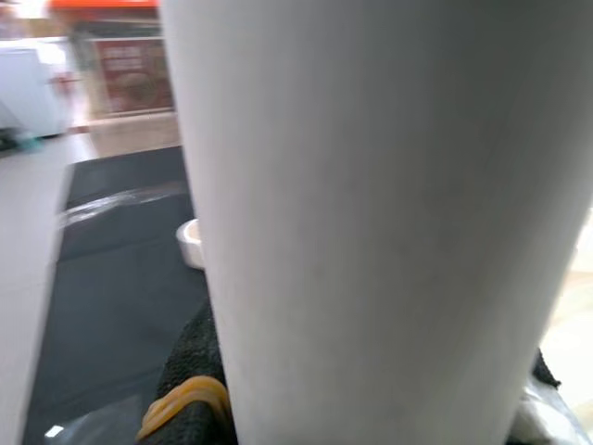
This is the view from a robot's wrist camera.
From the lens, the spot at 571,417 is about 6.5 centimetres away.
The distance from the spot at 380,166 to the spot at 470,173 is 1.0 centimetres.
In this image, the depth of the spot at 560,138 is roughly 4.0 centimetres.
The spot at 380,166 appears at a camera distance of 4.0 centimetres.
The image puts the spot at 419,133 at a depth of 3.9 centimetres.
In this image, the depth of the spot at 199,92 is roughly 4.5 centimetres.
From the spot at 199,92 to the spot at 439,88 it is 2.7 centimetres.
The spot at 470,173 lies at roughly 4.0 centimetres from the camera.
